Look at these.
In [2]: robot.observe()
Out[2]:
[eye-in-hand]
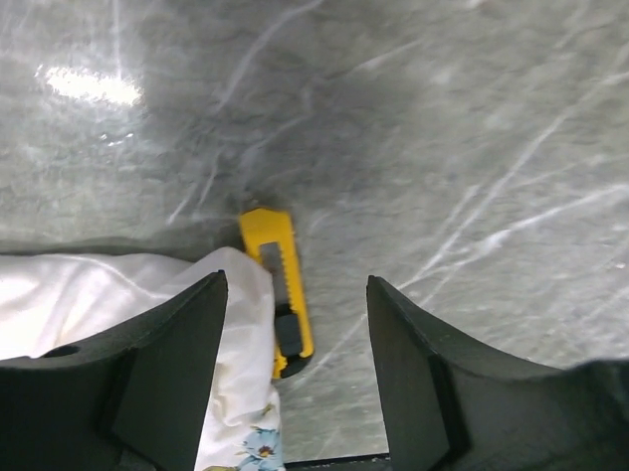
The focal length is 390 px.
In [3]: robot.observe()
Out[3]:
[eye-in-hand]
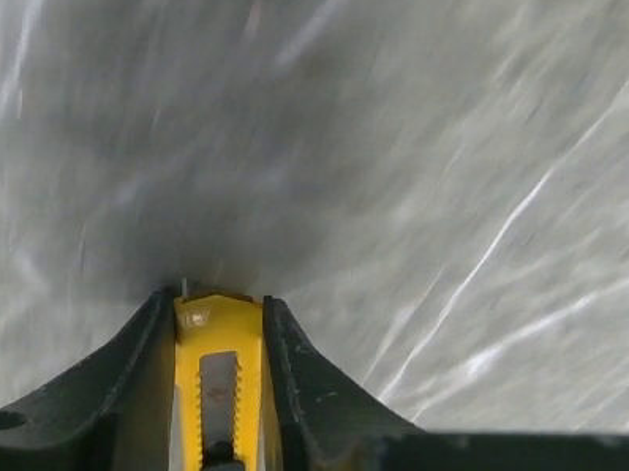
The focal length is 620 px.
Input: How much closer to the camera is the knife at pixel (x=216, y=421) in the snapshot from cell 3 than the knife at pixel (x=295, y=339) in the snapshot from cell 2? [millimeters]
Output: 51 mm
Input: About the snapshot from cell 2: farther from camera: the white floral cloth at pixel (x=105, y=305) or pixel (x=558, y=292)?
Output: pixel (x=558, y=292)
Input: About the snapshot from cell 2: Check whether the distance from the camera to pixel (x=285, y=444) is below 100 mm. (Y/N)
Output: N
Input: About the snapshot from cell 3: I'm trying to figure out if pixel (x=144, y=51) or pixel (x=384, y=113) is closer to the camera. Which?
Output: pixel (x=144, y=51)
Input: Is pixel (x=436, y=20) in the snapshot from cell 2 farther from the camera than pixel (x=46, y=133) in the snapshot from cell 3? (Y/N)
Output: Y
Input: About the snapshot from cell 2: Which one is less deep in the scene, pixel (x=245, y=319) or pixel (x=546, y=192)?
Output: pixel (x=245, y=319)
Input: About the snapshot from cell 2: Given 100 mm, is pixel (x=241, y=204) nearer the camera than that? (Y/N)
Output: N
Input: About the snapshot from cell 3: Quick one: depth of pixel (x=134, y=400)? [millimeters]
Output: about 87 mm
